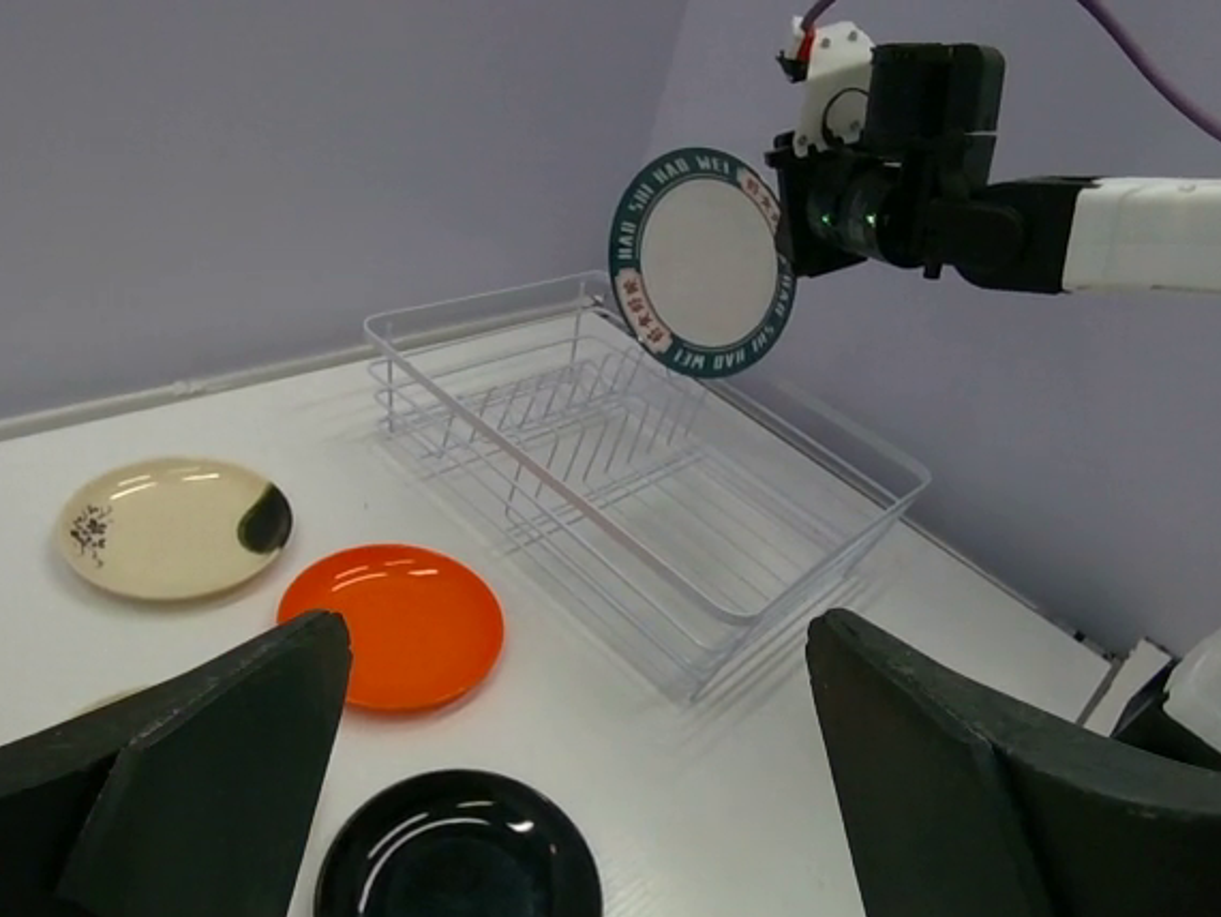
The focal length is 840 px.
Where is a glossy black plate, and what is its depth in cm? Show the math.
Position in the image: (459, 900)
Endpoints: (315, 899), (600, 899)
Span in pixels = 600 − 315 = 285 px
Real span ≈ 14.7 cm
Distance = focal length × real span / span in pixels = 840 × 14.7 / 285 = 43.3 cm
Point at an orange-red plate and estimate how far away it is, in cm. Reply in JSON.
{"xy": [425, 622], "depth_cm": 58.7}
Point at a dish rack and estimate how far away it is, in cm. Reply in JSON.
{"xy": [682, 513], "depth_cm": 77.0}
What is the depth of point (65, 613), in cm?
52.2
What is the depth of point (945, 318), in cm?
81.3
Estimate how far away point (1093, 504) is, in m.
0.78
